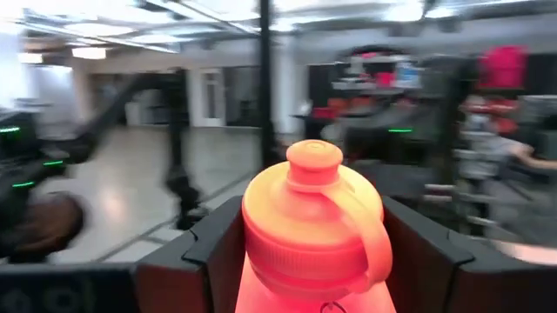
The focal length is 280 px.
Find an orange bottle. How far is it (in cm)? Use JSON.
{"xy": [318, 264], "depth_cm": 8.4}
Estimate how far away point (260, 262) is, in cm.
8.7
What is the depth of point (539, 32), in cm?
372.3
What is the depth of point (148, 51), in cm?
488.8
